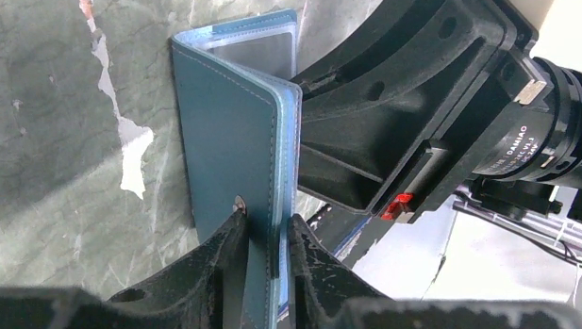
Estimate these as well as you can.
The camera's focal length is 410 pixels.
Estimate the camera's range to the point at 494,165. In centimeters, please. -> 18.0 centimeters
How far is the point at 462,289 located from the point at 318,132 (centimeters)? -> 101.5 centimeters
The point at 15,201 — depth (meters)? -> 0.137 meters
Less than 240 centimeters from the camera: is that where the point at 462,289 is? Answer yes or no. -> yes
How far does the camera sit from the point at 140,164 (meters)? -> 0.174 meters
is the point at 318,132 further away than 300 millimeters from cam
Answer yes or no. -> no
